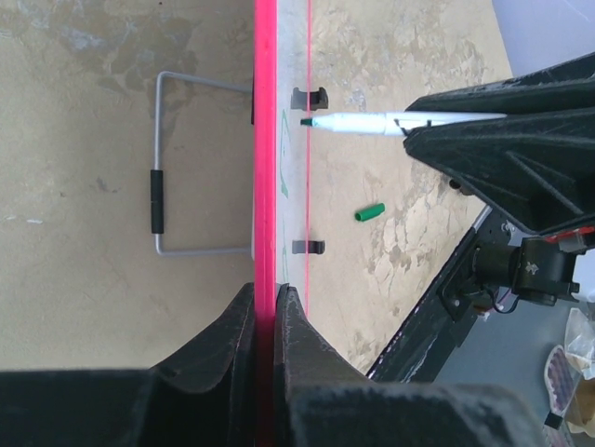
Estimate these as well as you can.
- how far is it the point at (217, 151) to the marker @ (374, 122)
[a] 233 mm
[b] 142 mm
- [a]
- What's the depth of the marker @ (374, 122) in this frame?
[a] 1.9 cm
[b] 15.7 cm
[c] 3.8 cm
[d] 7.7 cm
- [b]
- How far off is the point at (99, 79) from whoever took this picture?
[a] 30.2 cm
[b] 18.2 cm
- [a]
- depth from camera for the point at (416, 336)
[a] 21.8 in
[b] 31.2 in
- [a]
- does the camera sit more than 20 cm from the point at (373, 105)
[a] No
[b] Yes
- [b]
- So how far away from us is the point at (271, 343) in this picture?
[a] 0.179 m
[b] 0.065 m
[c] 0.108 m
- [c]
